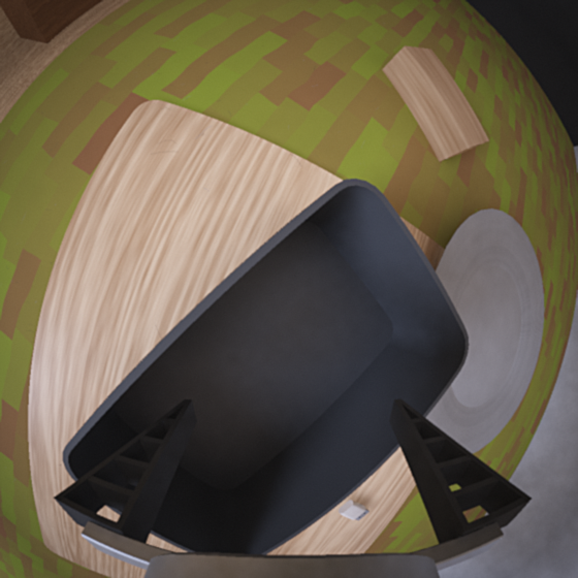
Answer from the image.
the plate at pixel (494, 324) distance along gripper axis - 11.2 centimetres.
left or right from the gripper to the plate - Right.
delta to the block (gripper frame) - Right: 11.7 centimetres, up: 18.9 centimetres, forward: 10.2 centimetres.
